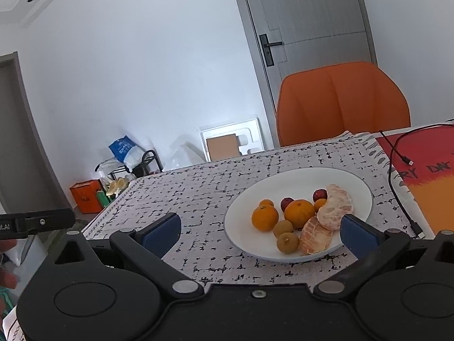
Operator: Nearer to camera: the white plate, or the red fruit seen at x=321, y=193?
Robot: the red fruit
Operator: To grasp the orange fruit seen at x=265, y=214, what opening width is needed?
Robot: about 4 centimetres
Operator: How far off is the orange fruit seen at x=265, y=214 from whoever took this picture?
Robot: about 33 centimetres
